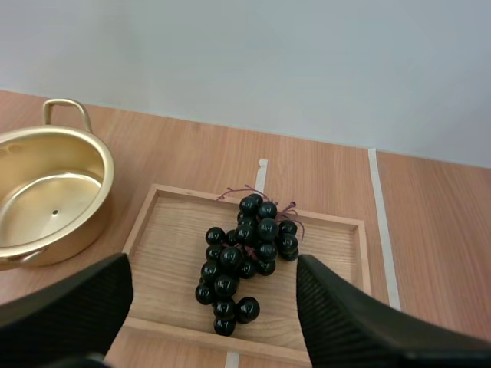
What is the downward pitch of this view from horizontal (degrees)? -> 53
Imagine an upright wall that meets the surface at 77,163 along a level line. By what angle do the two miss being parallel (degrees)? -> 12
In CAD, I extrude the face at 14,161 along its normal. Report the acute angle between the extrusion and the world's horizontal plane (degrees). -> 9
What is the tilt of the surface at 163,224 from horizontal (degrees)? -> 0
